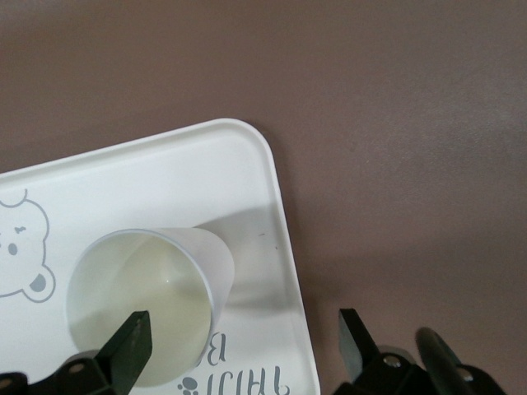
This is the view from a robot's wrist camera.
Question: relative position of the tray @ (206, 176) wrt fingertips in gripper coords
(in inches) No need to be exact. Leave out the unit. Count right and down and forward as positive.
Answer: -1, -3, 3

Question: Compute the lateral displacement of the cup @ (173, 273) from the center of the fingertips. (in inches) No need to be exact. Leave out the unit. Positive means right.
Answer: -2

Question: Ignoring left-right and up-down, how far ahead of the fingers along the gripper's pointing direction is the cup @ (173, 273)? (in inches) No need to be exact. Leave out the unit.
Answer: 3

